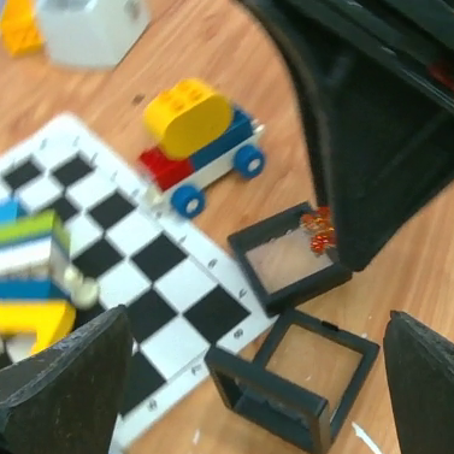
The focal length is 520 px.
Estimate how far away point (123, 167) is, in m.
0.481
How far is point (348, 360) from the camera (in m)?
0.339
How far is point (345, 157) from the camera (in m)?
0.197
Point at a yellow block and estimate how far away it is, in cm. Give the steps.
Pixel: (187, 117)
Edge pixels: (155, 138), (219, 95)
Apparent size = √((219 − 155)² + (138 − 95)²) = 77 px
True size ≈ 5.8 cm
Distance = focal length × true size / apparent size = 520 × 5.8 / 77 = 39.2 cm
